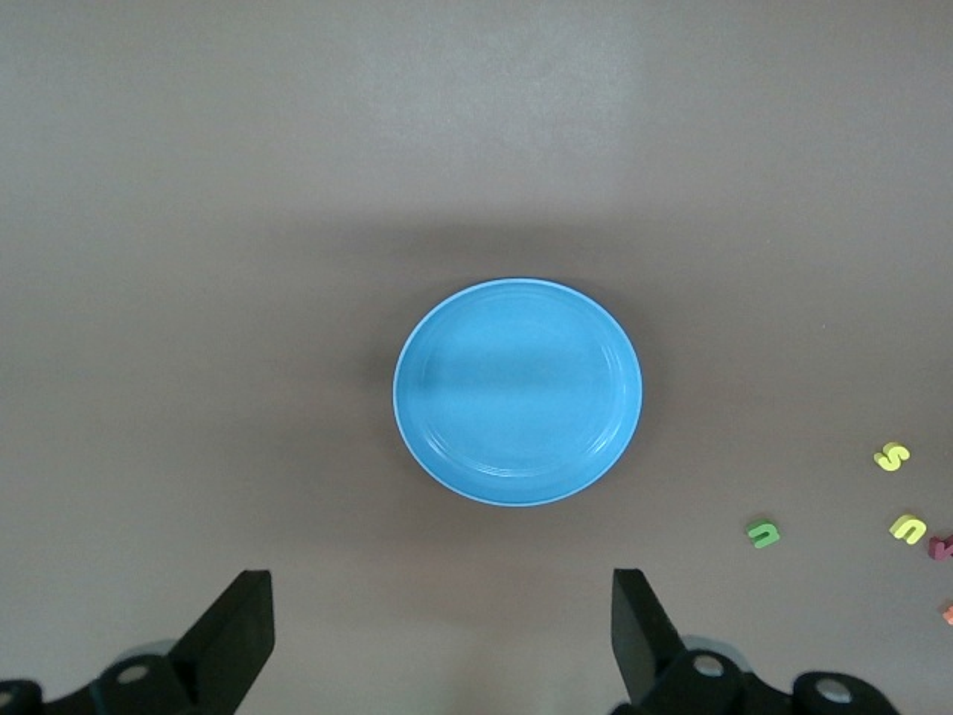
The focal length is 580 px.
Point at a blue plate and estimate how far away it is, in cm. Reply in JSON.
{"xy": [517, 380], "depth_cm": 47.3}
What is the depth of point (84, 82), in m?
0.404
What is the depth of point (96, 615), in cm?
56.9
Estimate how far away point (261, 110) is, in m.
0.409
